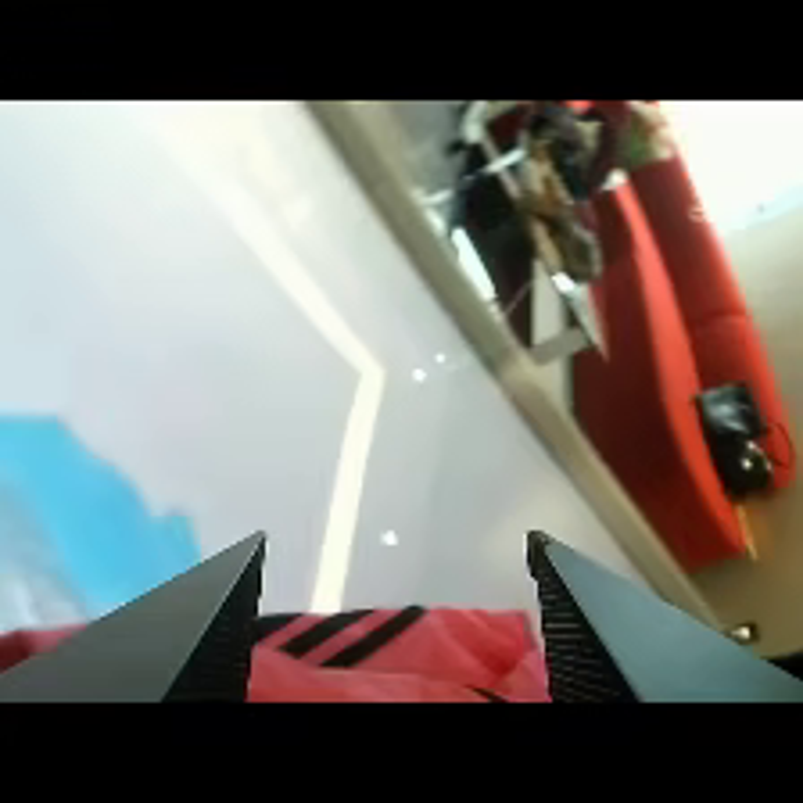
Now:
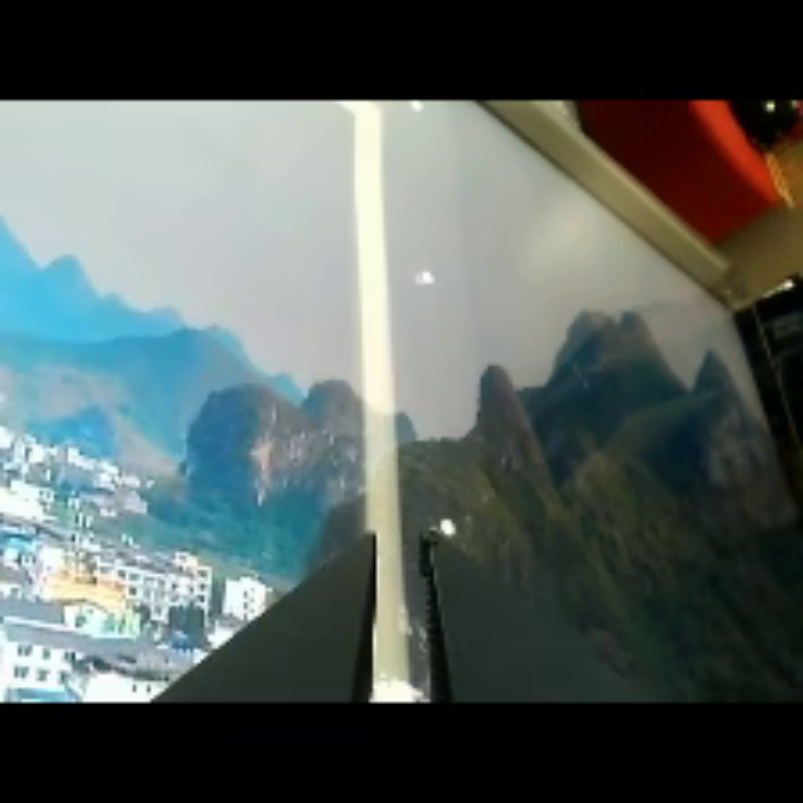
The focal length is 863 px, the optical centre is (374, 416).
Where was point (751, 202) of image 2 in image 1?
[719, 546]
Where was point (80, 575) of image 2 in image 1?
out of view
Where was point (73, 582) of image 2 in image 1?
out of view
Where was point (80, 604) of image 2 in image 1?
out of view
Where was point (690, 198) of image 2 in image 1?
[663, 529]
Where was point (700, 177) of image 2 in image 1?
[676, 513]
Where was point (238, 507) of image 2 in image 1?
out of view
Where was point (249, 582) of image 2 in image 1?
out of view
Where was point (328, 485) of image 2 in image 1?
out of view
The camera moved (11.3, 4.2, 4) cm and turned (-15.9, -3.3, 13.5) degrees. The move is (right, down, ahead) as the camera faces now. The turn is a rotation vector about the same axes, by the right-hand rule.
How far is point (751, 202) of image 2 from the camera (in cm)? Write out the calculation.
Match in image 1: (719, 546)
Lens distortion: small
With the camera's turn undone = (719, 546) rotated by (15.9, 3.3, -13.5) degrees = (775, 214)
Disparity in x = 775 − 751 = 24 px
Pixels from centre = 775 − 374 = 401 px
Depth = (focal length × move right − pixels from centre × move ahead) ÷ disparity = (863 × 11.3 − 401 × 4) ÷ 24 = (9751.9 − 1604) ÷ 24 = 8147.9 ÷ 24 = 339.5 cm
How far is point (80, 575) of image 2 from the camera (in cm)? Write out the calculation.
Match in image 1: out of view, so can't triangulate
Estimated depth ≈ 34.9 cm
